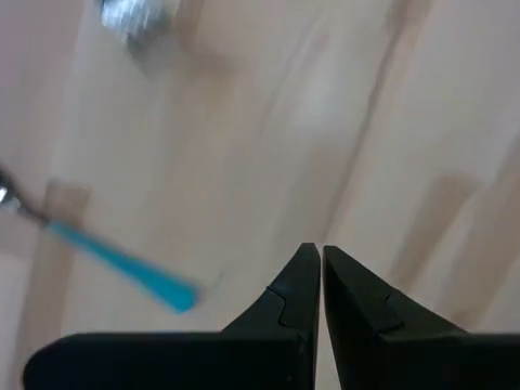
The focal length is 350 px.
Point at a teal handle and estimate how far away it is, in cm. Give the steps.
Location: (173, 290)
Endpoints: (75, 229), (194, 304)
Size in the image = √((194 - 75)² + (304 - 229)²) = 141 px
Actual size ≈ 8.5 cm
Distance from the camera = focal length × actual size / size in the image = 350 × 8.5 / 141 = 21.1 cm
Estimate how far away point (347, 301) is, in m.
0.076
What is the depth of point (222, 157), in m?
0.207
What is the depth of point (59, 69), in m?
0.183
